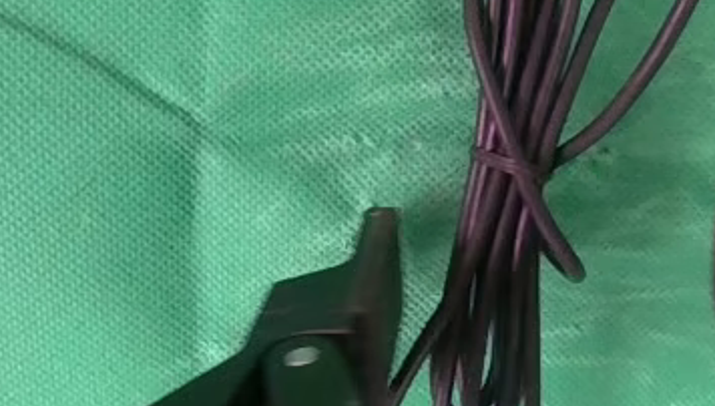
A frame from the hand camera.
Input: What distance is point (x=360, y=212) from the camera at?
A: 99 mm
B: 27 mm
C: 52 mm
D: 188 mm
Output: D
Input: Point (x=137, y=376) is how far from the camera?
A: 78 mm
B: 124 mm
C: 198 mm
Output: C
Input: Find the distance between point (x=121, y=11) and the camera.
A: 42 mm
B: 86 mm
C: 176 mm
Output: C
Input: Between point (x=649, y=302) and point (x=677, y=33), what's closest to the camera?
A: point (x=677, y=33)
B: point (x=649, y=302)
Output: A
Input: Camera-to-point (x=215, y=101) range?
A: 277 mm
B: 182 mm
C: 423 mm
Output: B
Input: Estimate the distance between the camera and point (x=639, y=240).
A: 103 mm
B: 191 mm
Output: B
Input: How long would a straight line from point (x=649, y=302) to point (x=121, y=11) be?
A: 80 mm
B: 50 mm
C: 128 mm
Output: C
